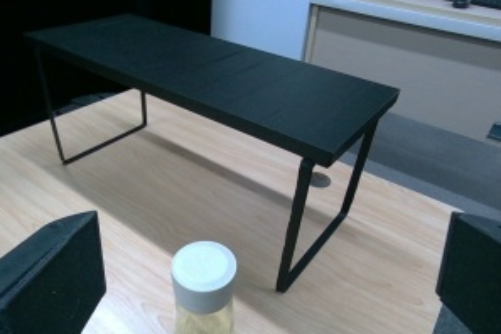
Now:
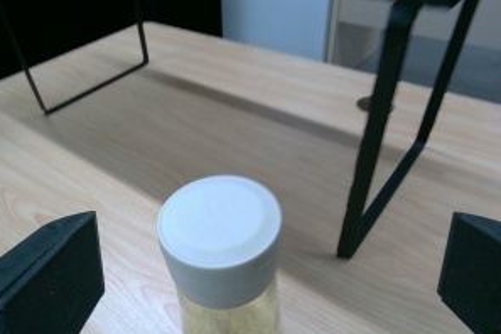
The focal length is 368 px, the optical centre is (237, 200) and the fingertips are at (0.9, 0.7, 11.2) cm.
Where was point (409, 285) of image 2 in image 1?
[320, 312]
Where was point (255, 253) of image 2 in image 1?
[221, 285]
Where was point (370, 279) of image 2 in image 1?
[295, 306]
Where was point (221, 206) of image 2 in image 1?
[204, 259]
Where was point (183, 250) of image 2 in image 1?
[183, 278]
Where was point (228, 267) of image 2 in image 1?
[206, 291]
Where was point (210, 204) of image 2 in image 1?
[198, 257]
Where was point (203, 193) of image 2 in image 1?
[196, 246]
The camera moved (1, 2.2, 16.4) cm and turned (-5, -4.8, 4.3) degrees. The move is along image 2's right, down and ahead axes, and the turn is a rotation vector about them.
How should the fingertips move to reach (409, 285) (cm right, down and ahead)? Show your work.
In image 1: (320, 312)
Lens distortion: small
Corrected for the turn = (320, 312) rotated by (5, 4.8, -4.3) degrees = (358, 272)
Parallax in x = 358 - 409 = -51 px
Pixels from centre = 358 - 237 = 121 px
Depth = (focal length × move right - pixels from centre × move ahead) / parallax = (368 × 1 - 121 × 16.4) / (-51) = (368 - 1984.4) / (-51) = -1616.4 / (-51) = 31.7 cm
Right of the camera ≈ 14.9 cm
Down from the camera ≈ 7.4 cm
From the fingertips = (right, down, depth) - fingertips = (14.9, 7.4, 31.7) - (0.9, 0.7, 11.2) = (14.0, 6.7, 20.5) cm
Between the fingers? no
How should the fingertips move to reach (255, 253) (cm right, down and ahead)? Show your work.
In image 1: (221, 285)
Lens distortion: small
Corrected for the turn = (221, 285) rotated by (5, 4.8, -4.3) degrees = (257, 252)
Parallax in x = 257 - 255 = 2 px, too small to triangulate
Estimated depth ≈ 18.4 cm
Right of the camera = (x - centre x) × depth / focal length = (255 - 237) × 18.4 / 368 = 0.9 cm
Down from the camera = (y - centre y) × depth / focal length = (253 - 200) × 18.4 / 368 = 2.6 cm
From the fingertips = (right, down, depth) - fingertips = (0.9, 2.6, 18.4) - (0.9, 0.7, 11.2) = (0.0, 1.9, 7.2) cm
Between the fingers? no
